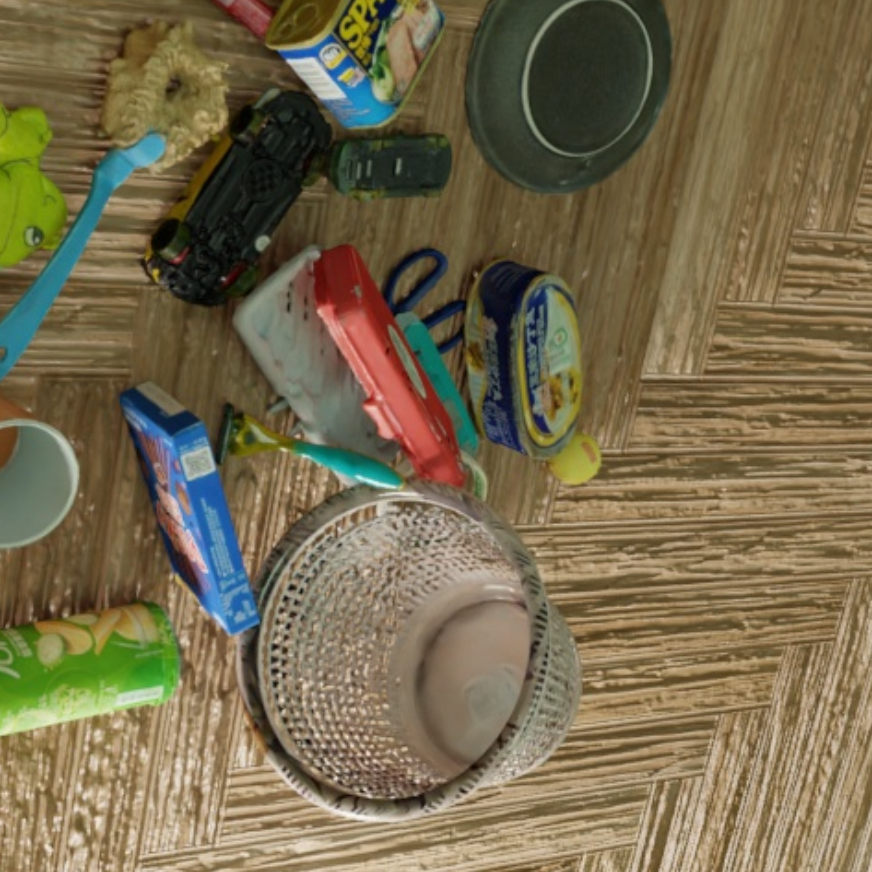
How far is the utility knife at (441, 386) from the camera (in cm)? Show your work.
Edge pixels: (407, 312), (477, 454)
Physical size across the view ≈ 11.4 cm
Size in pixels = √((477 − 407)² + (454 − 312)²) = 158 px
Focal length ≈ 1690 px
Depth = focal length × physical size / size in pixels = 1690 × 11.4 / 158 = 121.9 cm
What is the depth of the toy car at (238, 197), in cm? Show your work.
Edge pixels: (305, 93), (177, 297)
Physical size across the view ≈ 15.4 cm
Size in pixels = √((305 − 177)² + (297 − 93)²) = 241 px
Depth = focal length × physical size / size in pixels = 1690 × 15.4 / 241 = 108.0 cm
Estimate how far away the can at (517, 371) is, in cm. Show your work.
Edge pixels: (523, 264), (523, 454)
Physical size across the view ≈ 13.8 cm
Size in pixels = 454 − 264 = 190 px
Depth = focal length × physical size / size in pixels = 1690 × 13.8 / 190 = 122.7 cm
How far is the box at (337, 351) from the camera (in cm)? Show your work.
Edge pixels: (299, 252), (459, 487)
Physical size across the view ≈ 19.2 cm
Size in pixels = √((459 − 299)² + (487 − 252)²) = 284 px
Depth = focal length × physical size / size in pixels = 1690 × 19.2 / 284 = 114.3 cm
